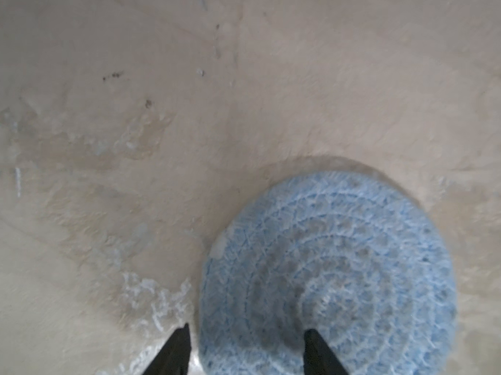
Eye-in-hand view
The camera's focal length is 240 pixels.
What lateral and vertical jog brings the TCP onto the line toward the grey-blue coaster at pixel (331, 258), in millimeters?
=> The move is 35 mm right and 26 mm up.
